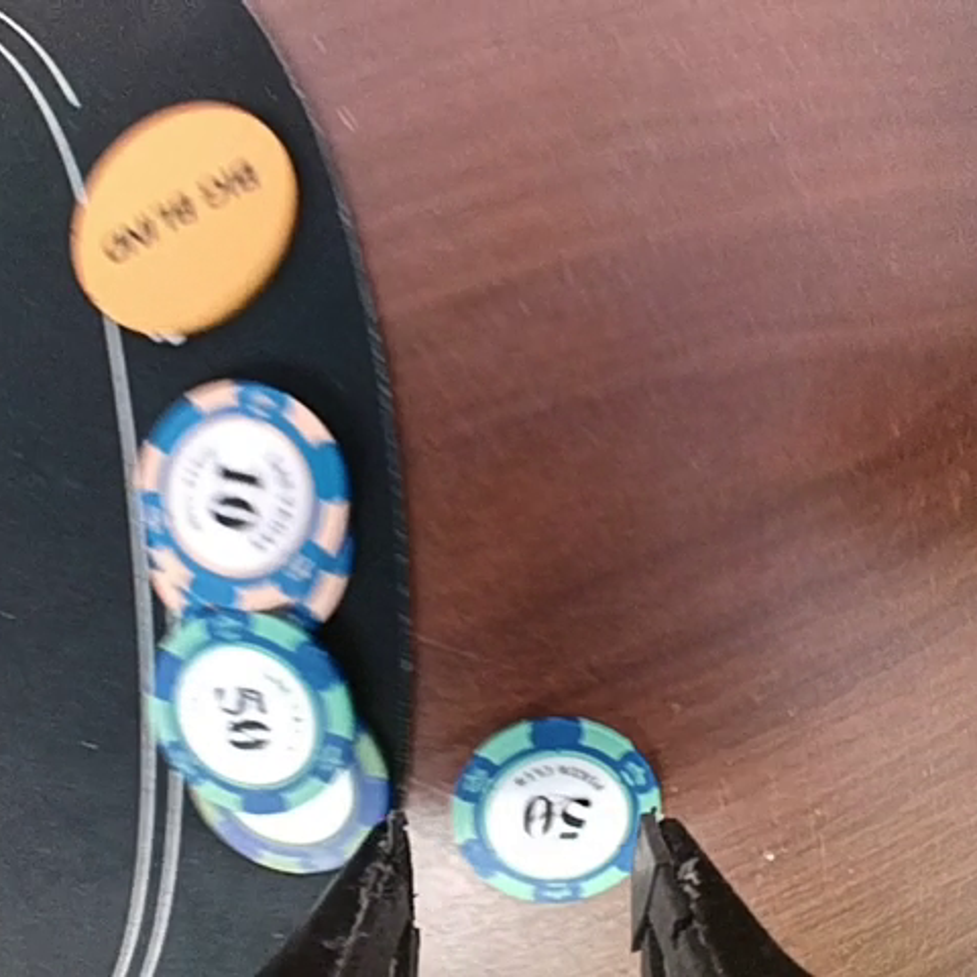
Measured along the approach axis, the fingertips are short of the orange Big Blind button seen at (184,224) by 2.5 in.
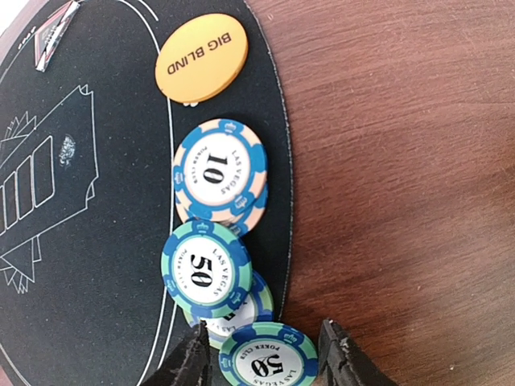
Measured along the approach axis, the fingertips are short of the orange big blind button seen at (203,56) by 2.6 in.
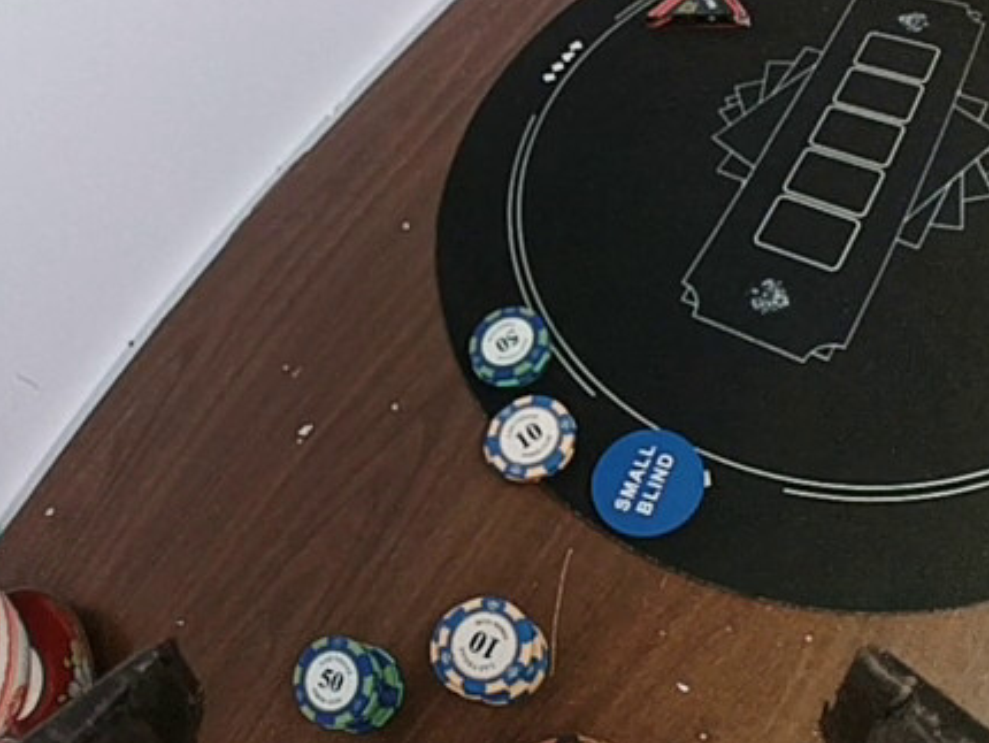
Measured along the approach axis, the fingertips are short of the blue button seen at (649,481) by 7.7 in.
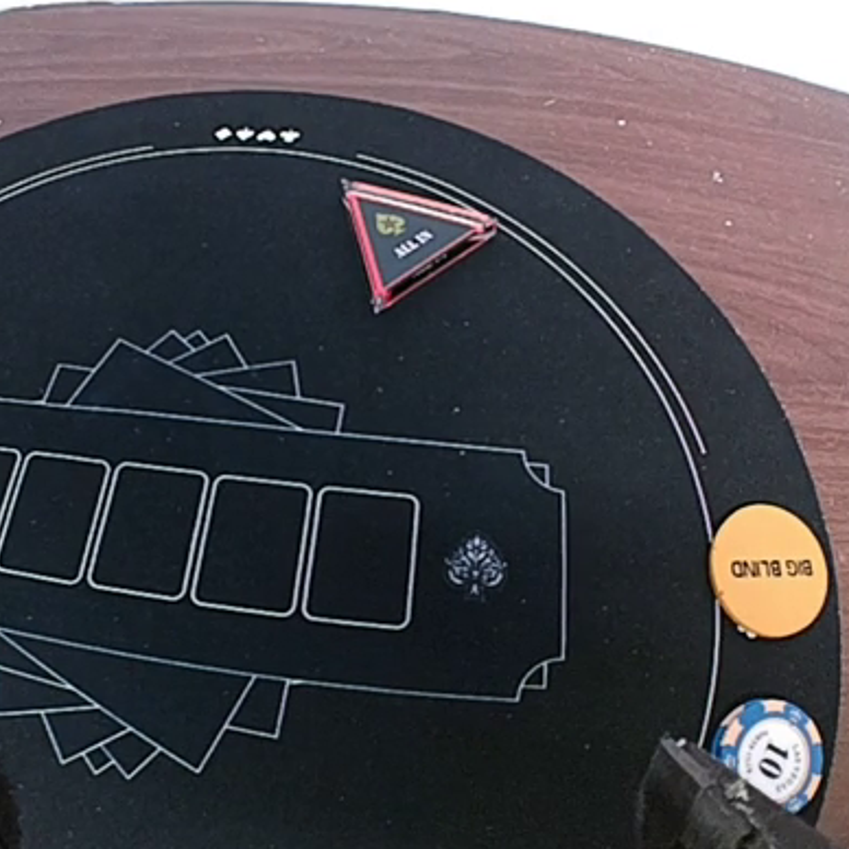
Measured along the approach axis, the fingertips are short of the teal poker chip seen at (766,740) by 2.7 in.
